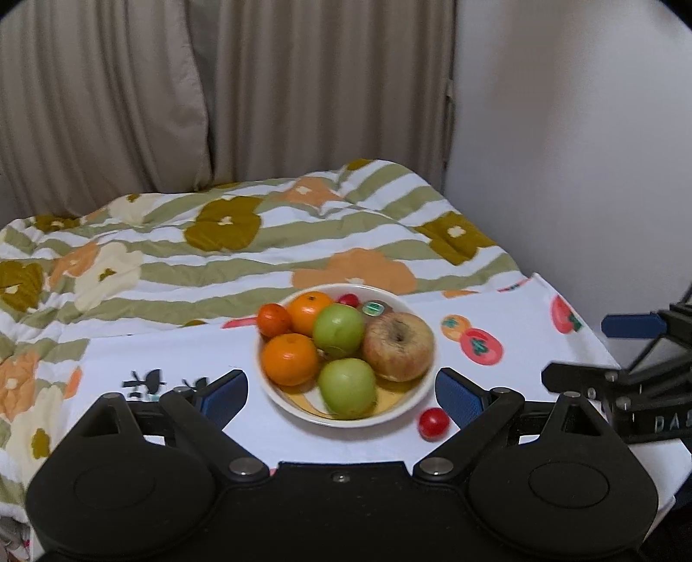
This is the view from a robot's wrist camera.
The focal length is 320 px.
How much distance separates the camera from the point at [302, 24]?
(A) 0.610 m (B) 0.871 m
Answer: (B)
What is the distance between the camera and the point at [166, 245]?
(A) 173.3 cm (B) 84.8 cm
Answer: (B)
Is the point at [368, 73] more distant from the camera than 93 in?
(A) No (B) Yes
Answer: (A)
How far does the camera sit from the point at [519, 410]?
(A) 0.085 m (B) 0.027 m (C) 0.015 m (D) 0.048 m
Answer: (A)
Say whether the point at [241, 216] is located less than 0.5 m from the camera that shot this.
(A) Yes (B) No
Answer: (B)
